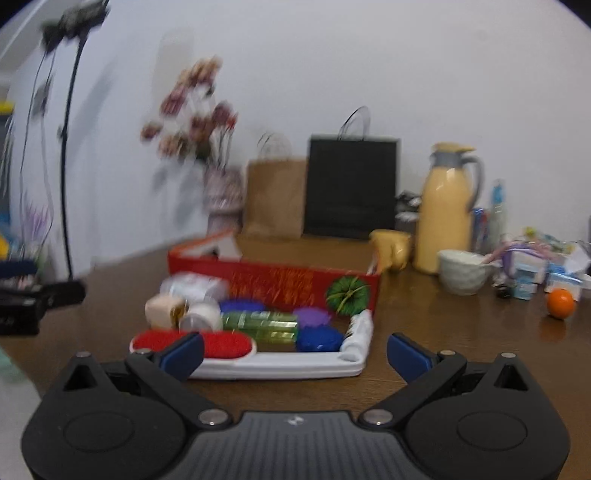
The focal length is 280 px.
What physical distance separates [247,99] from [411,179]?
1.977ft

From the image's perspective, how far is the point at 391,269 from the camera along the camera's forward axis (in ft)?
1.969

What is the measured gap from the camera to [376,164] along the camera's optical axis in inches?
27.91

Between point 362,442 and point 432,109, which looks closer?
point 362,442

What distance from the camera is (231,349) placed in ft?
0.805

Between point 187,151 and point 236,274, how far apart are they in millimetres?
594

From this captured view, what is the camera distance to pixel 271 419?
2.03 inches

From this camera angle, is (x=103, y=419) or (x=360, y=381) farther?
(x=360, y=381)

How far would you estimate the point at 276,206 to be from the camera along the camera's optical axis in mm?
843

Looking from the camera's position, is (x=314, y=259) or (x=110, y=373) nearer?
(x=110, y=373)

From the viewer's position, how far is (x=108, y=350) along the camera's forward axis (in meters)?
0.259

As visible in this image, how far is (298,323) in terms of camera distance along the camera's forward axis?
0.307 meters

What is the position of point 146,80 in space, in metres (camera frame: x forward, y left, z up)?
(0.972, 0.652, 0.729)

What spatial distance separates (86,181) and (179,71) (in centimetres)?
76.0

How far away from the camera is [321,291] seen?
0.370 m

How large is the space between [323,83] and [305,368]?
852 millimetres

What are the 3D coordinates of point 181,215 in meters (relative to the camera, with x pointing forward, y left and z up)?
(1.027, 0.439, 0.101)

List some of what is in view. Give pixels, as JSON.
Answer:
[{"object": "red-topped white brush", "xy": [209, 345]}]
